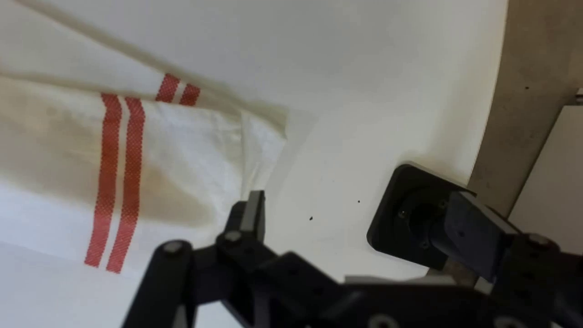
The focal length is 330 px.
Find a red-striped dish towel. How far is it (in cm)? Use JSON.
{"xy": [136, 151], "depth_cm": 22.7}
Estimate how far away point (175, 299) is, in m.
0.085
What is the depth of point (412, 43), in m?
0.268
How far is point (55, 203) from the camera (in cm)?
22.0
